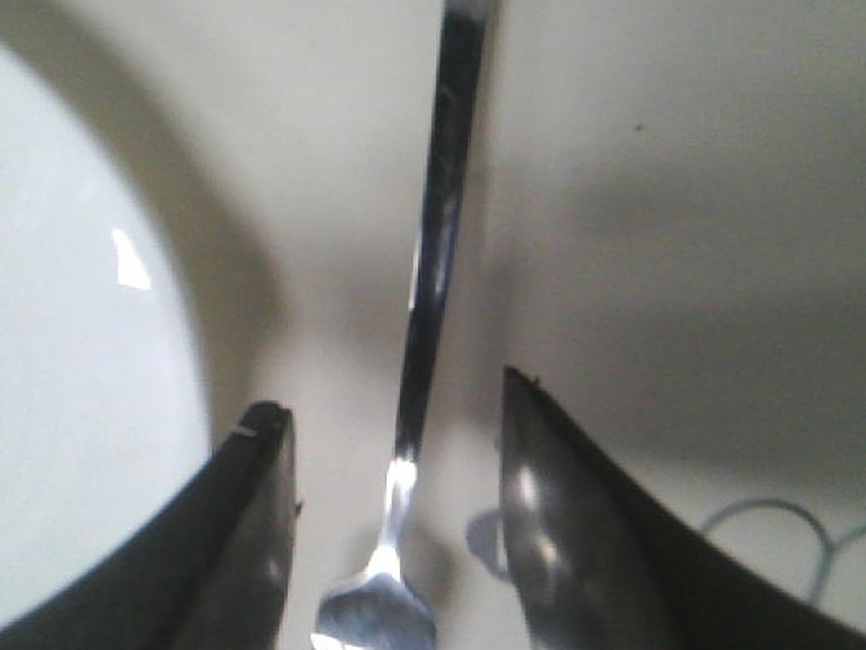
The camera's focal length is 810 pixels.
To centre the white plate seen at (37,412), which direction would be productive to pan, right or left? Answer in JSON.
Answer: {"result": "left"}
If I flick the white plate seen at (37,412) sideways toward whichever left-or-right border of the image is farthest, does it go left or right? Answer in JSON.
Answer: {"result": "right"}
